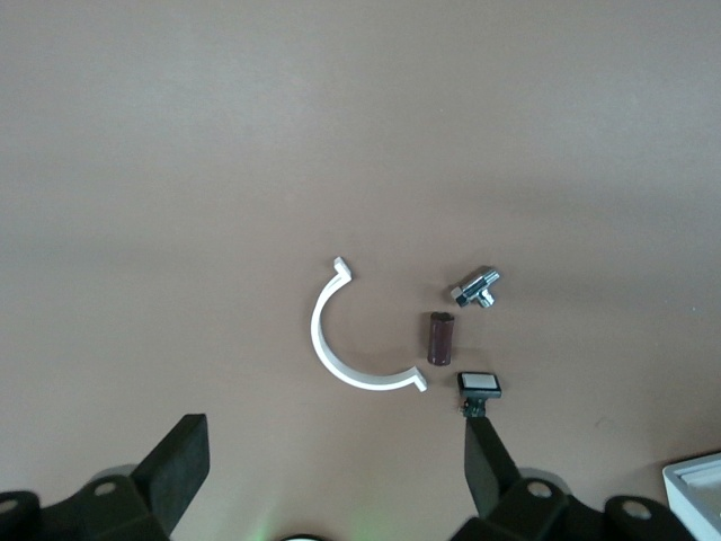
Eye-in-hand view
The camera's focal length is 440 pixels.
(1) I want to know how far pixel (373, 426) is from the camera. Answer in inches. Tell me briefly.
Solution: The z-distance from the camera to pixel (373, 426) is 23.5 in.
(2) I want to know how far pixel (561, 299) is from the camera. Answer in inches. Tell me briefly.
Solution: The z-distance from the camera to pixel (561, 299) is 20.9 in.
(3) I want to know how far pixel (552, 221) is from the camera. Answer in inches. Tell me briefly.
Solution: The z-distance from the camera to pixel (552, 221) is 19.8 in.
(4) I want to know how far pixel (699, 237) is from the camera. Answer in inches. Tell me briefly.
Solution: The z-distance from the camera to pixel (699, 237) is 19.7 in.
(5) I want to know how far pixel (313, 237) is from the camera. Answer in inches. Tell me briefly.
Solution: The z-distance from the camera to pixel (313, 237) is 20.5 in.
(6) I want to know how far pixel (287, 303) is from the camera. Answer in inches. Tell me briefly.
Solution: The z-distance from the camera to pixel (287, 303) is 21.6 in.
